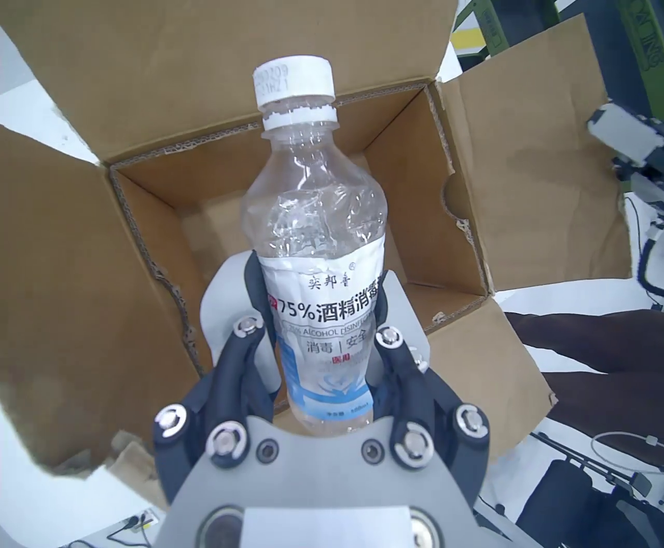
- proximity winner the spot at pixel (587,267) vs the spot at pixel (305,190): the spot at pixel (305,190)
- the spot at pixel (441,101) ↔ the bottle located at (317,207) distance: 26.0 centimeters
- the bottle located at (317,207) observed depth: 9.4 centimeters
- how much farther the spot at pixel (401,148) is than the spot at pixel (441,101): 6.5 centimeters
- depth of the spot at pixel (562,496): 80.7 centimeters
